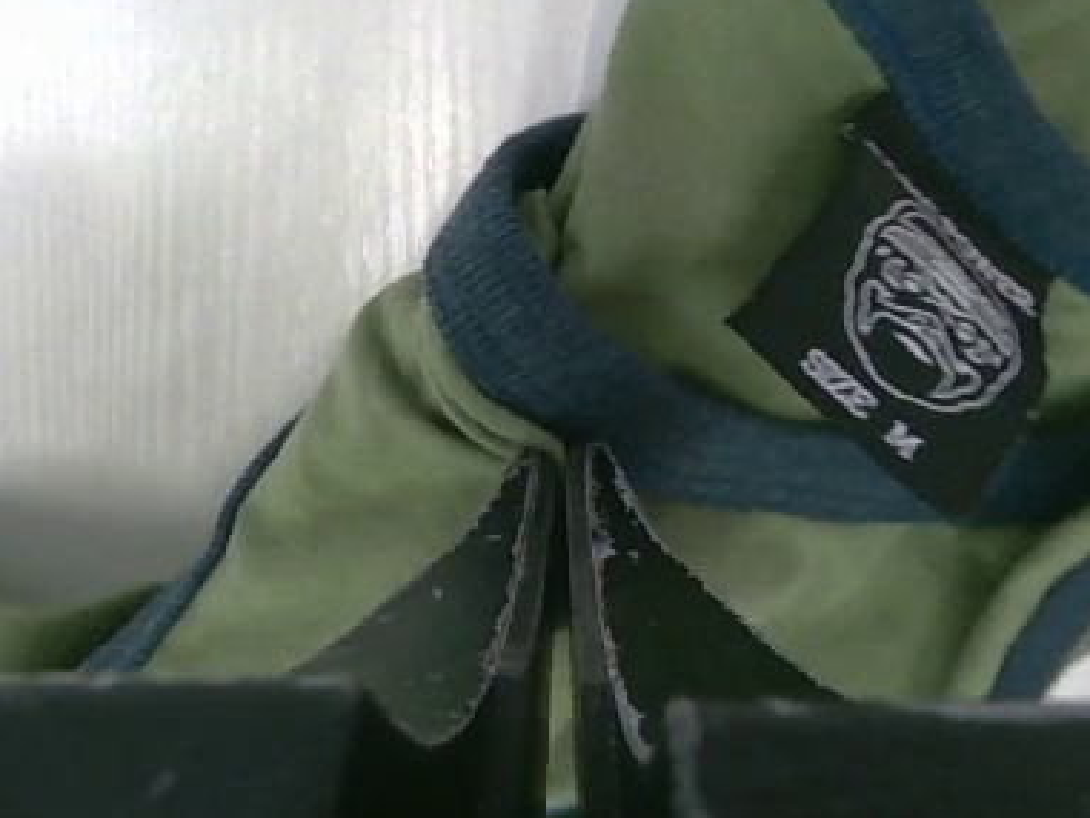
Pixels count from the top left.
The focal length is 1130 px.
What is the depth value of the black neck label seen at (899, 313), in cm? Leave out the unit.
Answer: 14.7
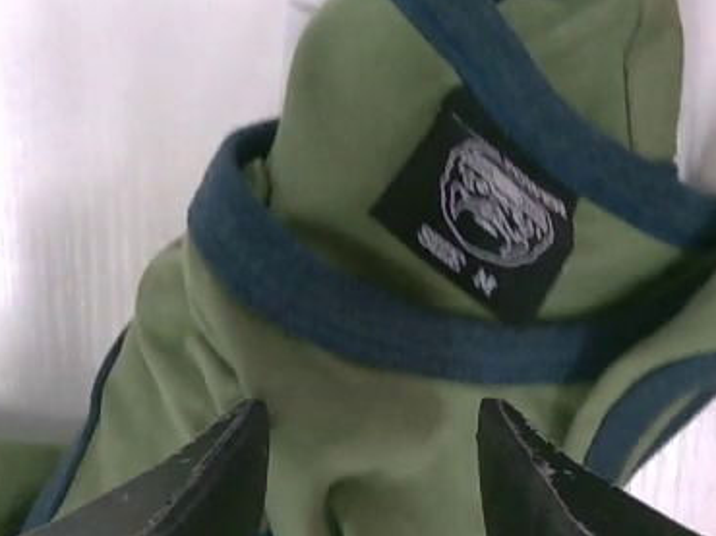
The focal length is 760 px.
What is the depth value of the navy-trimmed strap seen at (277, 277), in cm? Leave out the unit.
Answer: 15.7
